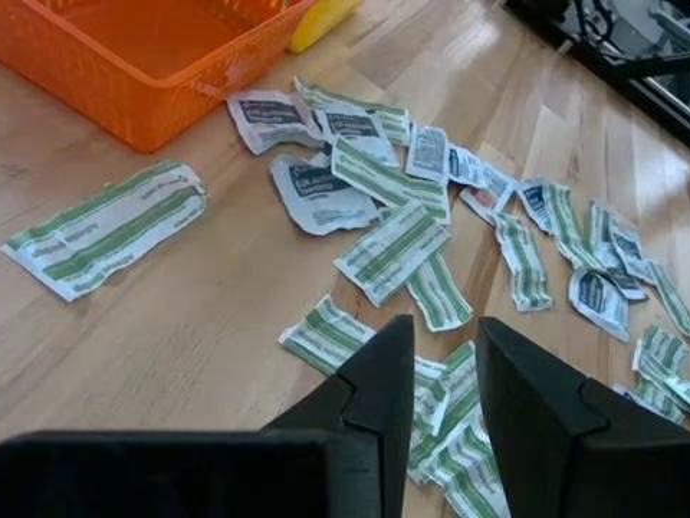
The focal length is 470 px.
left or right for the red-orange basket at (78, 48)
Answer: Confirmed: left.
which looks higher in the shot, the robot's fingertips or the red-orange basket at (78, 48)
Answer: In the shot, the red-orange basket at (78, 48) appears higher than the robot's fingertips.
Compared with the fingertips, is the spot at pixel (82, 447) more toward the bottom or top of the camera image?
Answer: The spot at pixel (82, 447) is closer to the bottom edge than the fingertips.
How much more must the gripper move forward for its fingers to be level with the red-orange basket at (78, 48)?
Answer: 101 millimeters forward.
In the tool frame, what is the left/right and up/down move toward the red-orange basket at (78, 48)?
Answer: Shift 138 millimeters left and 73 millimeters up.
